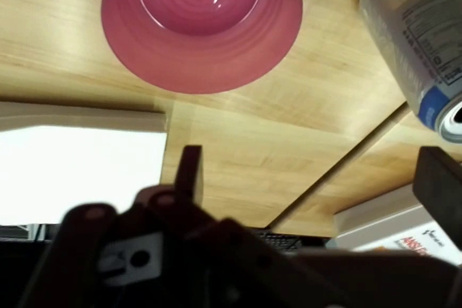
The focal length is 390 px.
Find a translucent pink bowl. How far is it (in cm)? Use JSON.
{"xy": [201, 60], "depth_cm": 28.6}
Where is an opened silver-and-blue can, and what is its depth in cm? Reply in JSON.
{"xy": [439, 32], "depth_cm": 21.5}
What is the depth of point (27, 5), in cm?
26.0
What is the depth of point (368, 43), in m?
0.325
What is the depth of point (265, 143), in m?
0.418
